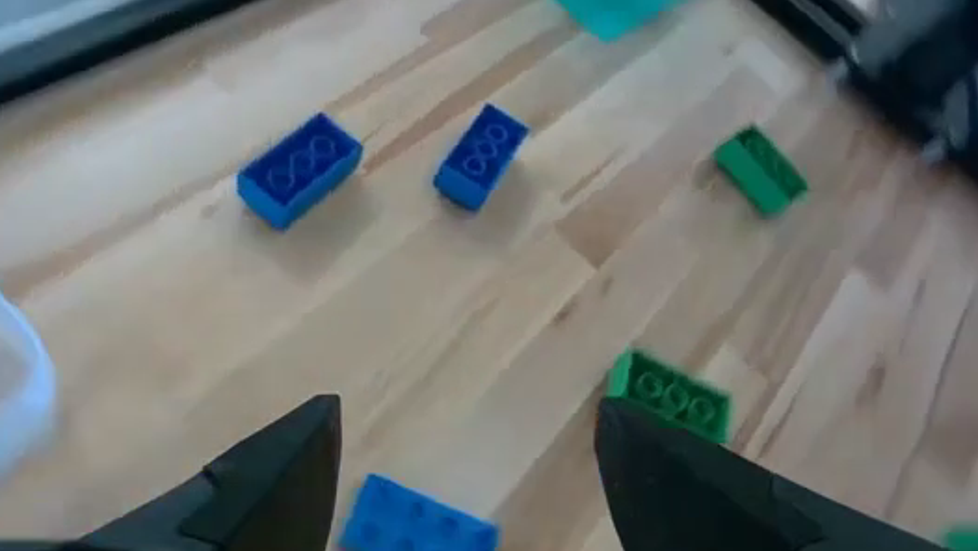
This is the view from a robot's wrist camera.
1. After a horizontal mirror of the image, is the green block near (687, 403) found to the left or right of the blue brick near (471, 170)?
left
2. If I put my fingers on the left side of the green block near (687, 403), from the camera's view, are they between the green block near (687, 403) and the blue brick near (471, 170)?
yes
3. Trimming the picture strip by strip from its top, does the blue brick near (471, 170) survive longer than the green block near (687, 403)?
no
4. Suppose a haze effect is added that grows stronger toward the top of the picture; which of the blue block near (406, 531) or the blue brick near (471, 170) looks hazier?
the blue brick
